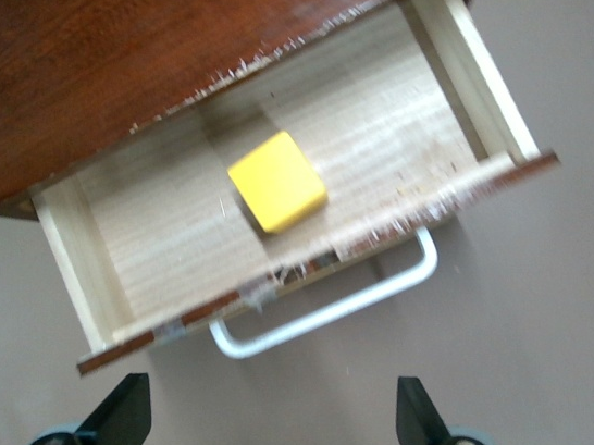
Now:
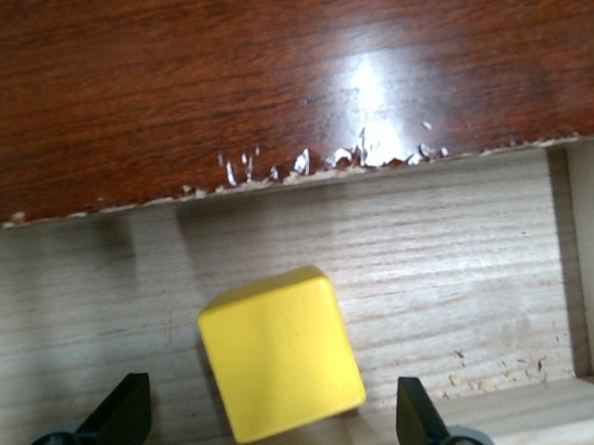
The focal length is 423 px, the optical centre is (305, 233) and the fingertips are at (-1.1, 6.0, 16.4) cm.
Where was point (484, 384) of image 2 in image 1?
[421, 189]
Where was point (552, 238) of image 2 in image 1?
[435, 87]
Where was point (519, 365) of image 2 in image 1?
[440, 171]
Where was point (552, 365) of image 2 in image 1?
[461, 164]
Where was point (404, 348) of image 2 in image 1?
[362, 181]
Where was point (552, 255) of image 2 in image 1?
[439, 97]
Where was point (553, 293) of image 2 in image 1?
[448, 120]
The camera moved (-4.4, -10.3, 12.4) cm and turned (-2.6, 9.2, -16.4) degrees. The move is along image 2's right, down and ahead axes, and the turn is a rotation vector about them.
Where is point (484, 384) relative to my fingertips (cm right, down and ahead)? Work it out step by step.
Same point in image 1: (421, 189)
Lens distortion: small
With the camera's turn undone = (421, 189) rotated by (2.6, -9.2, 16.4) degrees = (362, 196)
Parallax in y = 196 − 384 = -188 px
Pixels from centre = 196 − 233 = -37 px
Depth = (focal length × move down − pixels from centre × move ahead) / parallax = (423 × (-10.3) − (-37) × 12.4) / (-188) = (-4356.9 − (-458.8)) / (-188) = -3898.1 / (-188) = 20.7 cm
Right of the camera ≈ 8.9 cm
Down from the camera ≈ 7.5 cm
Offset = (right, down, depth) − fingertips = (8.9, 7.5, 20.7) − (-1.1, 6.0, 16.4) = (10.0, 1.5, 4.3) cm
Between the fingers? no
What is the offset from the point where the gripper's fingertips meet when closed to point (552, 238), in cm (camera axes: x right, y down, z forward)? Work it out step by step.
Same point in image 1: (435, 87)
Lens distortion: small
With the camera's turn undone = (435, 87) rotated by (2.6, -9.2, 16.4) degrees = (403, 104)
Parallax in x = 403 − 552 = -149 px
Pixels from centre = 403 − 305 = 98 px
Depth = (focal length × move right − pixels from centre × move ahead) / parallax = (423 × (-4.4) − 98 × 12.4) / (-149) = (-1861.2 − 1215.2) / (-149) = -3076.4 / (-149) = 20.6 cm
Right of the camera = (x − centre x) × depth / focal length = (552 − 305) × 20.6 / 423 = 12.0 cm
Down from the camera = (y − centre y) × depth / focal length = (238 − 233) × 20.6 / 423 = 0.2 cm
Offset = (right, down, depth) − fingertips = (12.0, 0.2, 20.6) − (-1.1, 6.0, 16.4) = (13.1, -5.8, 4.2) cm
Between the fingers? no
